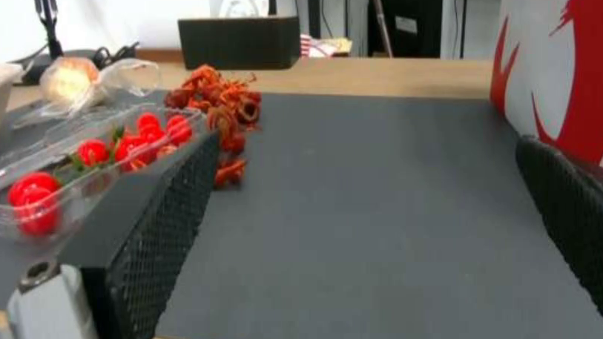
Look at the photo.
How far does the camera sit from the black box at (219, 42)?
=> ~73.7 cm
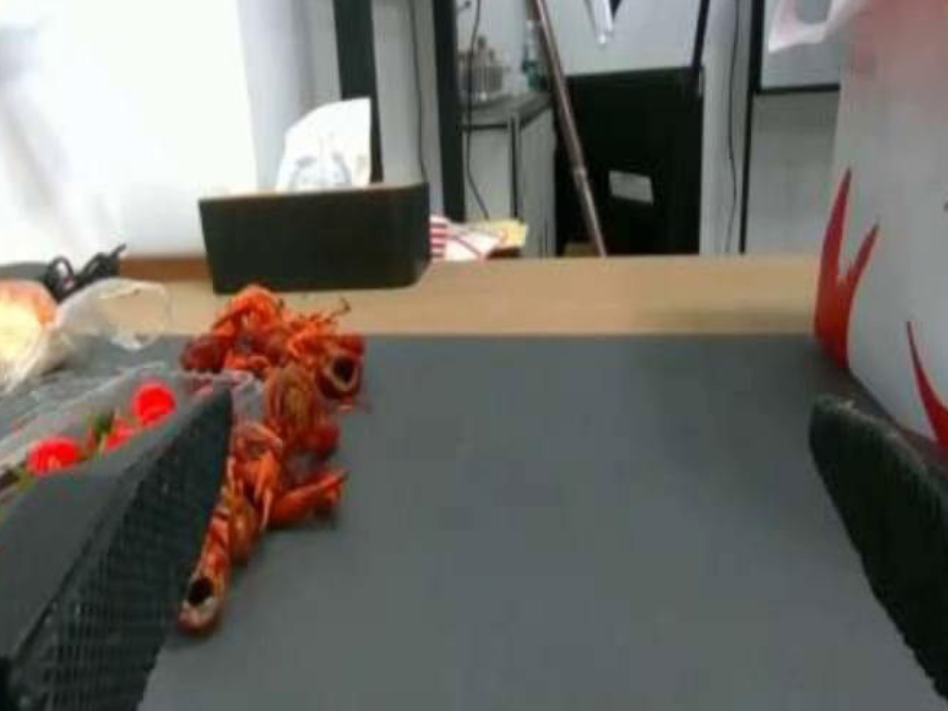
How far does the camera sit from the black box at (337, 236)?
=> ~73.7 cm
